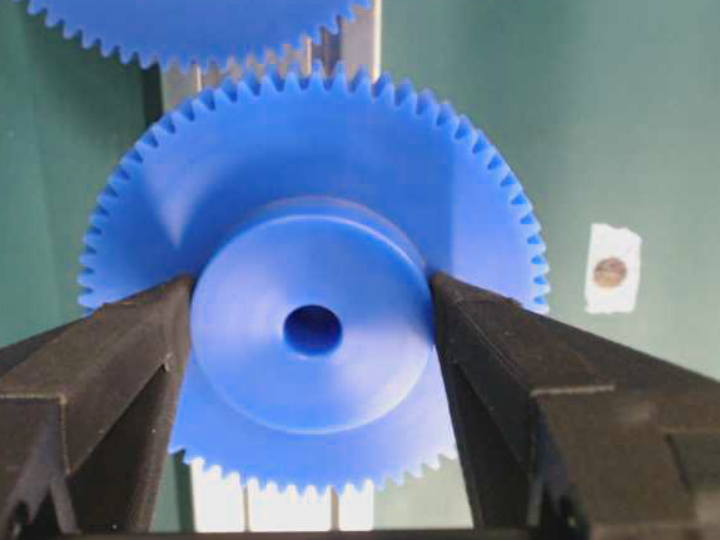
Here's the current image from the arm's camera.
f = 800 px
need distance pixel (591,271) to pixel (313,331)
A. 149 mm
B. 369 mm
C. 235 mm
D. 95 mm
A.
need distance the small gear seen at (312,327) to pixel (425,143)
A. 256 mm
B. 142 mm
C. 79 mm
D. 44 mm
D.
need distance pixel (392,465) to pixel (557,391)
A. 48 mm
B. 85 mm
B.
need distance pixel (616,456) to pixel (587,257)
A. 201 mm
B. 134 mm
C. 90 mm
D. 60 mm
A.
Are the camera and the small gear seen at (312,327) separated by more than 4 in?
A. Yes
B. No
A.
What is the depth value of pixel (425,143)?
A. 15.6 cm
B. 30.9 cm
A.
